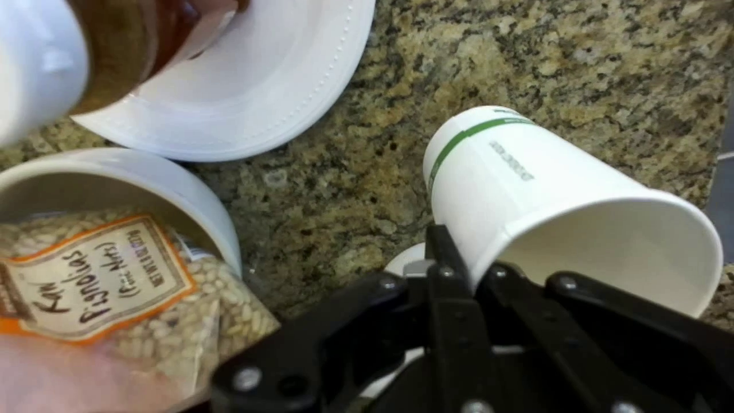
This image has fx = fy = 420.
When the spot at pixel (265, 343) and the paper cup located at (533, 186) are compared by camera distance, the farther is the paper cup located at (533, 186).
When the spot at pixel (592, 281) and the spot at pixel (702, 22) are compared by camera distance, the farther is the spot at pixel (702, 22).
When the spot at pixel (643, 94) and the spot at pixel (583, 185) are compared by camera distance, the farther is the spot at pixel (643, 94).
The z-distance from the camera to the spot at pixel (596, 28) is 8.8 inches.
